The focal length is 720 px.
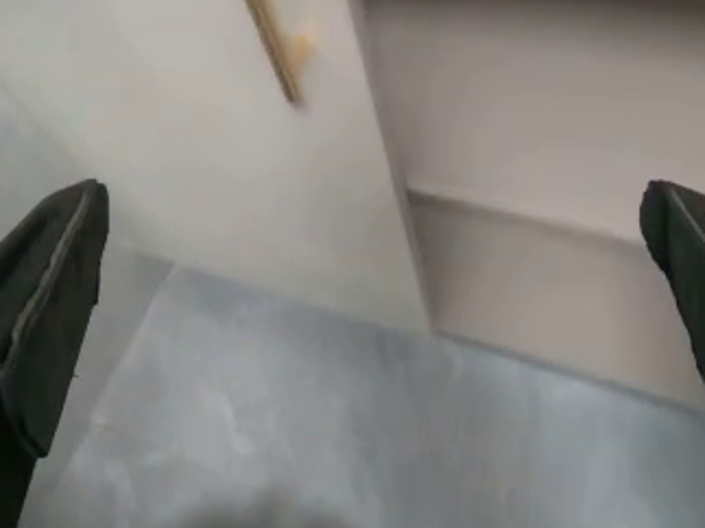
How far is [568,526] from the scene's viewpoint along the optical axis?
2.738ft

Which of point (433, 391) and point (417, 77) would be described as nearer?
point (417, 77)

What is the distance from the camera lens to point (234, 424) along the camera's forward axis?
0.995m

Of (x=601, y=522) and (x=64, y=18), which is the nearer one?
(x=64, y=18)

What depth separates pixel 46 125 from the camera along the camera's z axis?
664mm

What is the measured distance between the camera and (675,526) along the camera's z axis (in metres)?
0.805

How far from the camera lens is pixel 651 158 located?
58.1 cm

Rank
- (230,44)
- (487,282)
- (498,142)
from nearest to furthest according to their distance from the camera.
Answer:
1. (230,44)
2. (498,142)
3. (487,282)

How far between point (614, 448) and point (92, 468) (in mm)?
685

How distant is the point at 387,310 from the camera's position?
738mm

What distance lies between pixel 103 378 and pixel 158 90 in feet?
1.913

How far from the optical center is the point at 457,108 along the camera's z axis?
25.31 inches

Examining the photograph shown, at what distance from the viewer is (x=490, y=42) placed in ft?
2.194

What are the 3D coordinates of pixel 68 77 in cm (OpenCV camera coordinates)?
(-22.6, -14.9, 55.7)

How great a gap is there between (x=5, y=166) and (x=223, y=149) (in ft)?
0.924

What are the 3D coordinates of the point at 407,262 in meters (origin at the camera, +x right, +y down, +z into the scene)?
(0.048, -0.002, 0.624)

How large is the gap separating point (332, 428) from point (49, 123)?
53.1 centimetres

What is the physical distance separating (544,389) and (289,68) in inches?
24.54

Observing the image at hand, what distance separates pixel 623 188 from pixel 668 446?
0.412 m

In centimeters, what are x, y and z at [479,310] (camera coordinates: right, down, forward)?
(15.0, 5.4, 85.0)

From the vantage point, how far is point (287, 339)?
3.389 feet

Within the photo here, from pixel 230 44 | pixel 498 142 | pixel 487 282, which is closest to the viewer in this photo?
pixel 230 44

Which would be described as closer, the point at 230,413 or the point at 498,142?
the point at 498,142
